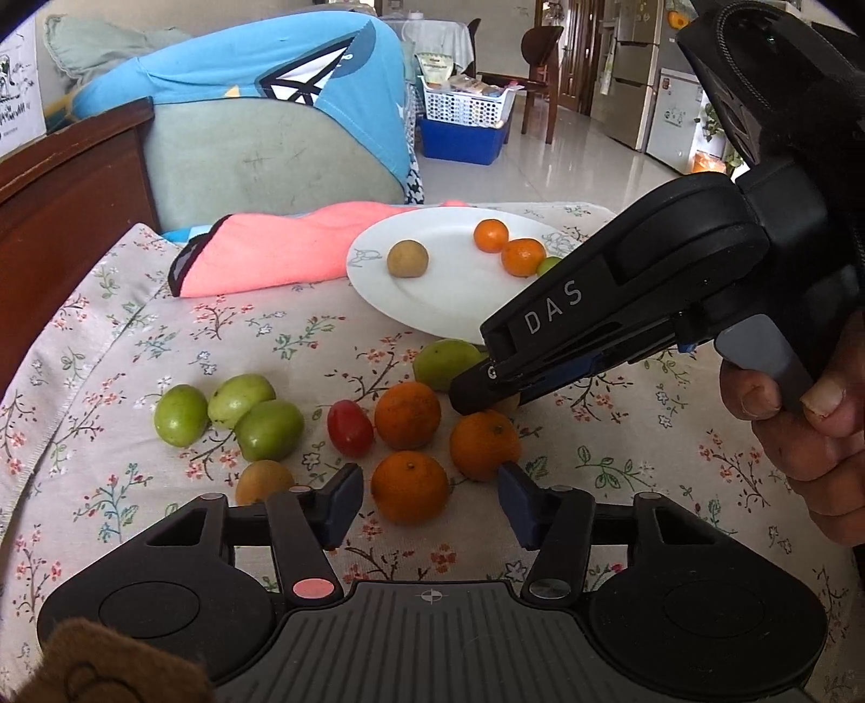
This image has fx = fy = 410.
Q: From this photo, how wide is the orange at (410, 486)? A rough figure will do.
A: 3 centimetres
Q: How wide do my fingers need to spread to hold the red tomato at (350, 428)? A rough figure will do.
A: 2 centimetres
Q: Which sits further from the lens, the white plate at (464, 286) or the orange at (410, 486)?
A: the white plate
